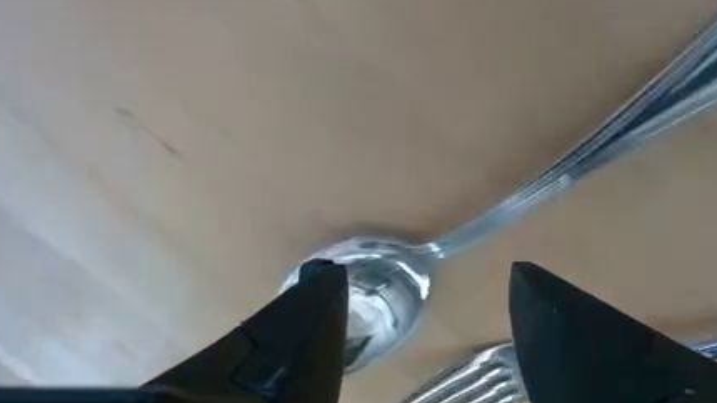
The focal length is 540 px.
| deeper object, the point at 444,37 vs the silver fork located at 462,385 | The silver fork located at 462,385 |
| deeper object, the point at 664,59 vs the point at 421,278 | The point at 421,278 |
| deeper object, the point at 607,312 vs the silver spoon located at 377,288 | The silver spoon located at 377,288 |
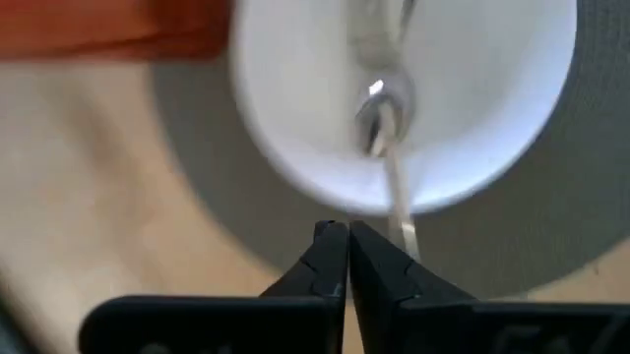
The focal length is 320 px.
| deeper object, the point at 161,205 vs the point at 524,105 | The point at 161,205 |
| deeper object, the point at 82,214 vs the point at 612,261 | The point at 82,214 |
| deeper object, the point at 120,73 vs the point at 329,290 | The point at 120,73 |
